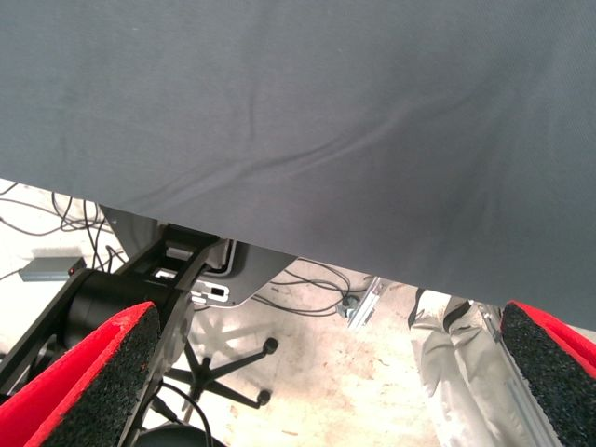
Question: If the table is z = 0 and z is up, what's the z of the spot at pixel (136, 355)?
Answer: It's 161 millimeters up.

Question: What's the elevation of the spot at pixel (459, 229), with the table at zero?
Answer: Its height is 0 millimeters.

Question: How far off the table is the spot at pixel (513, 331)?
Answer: It's 147 millimeters up.

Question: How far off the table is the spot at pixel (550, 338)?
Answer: Its height is 159 millimeters.

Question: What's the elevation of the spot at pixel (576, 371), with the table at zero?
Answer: Its height is 167 millimeters.

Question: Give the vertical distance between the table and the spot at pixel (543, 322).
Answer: Its height is 153 millimeters.

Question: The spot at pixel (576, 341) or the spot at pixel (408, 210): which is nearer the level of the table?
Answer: The spot at pixel (408, 210) is lower.

